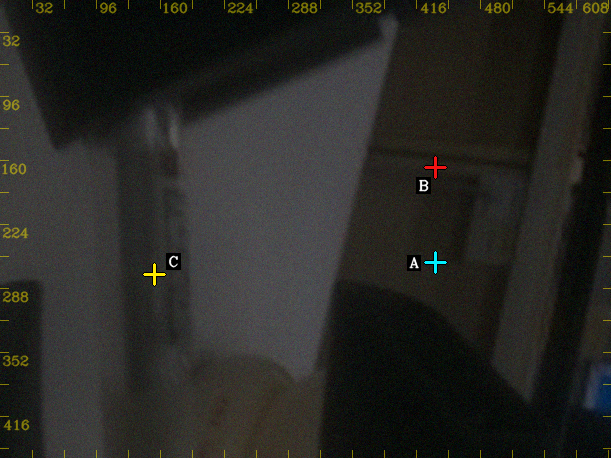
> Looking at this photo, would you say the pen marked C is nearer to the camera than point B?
Yep
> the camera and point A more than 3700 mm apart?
Nope
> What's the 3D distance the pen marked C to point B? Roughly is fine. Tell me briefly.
Measured in 3D, the distance from the pen marked C to point B is 1651 mm.
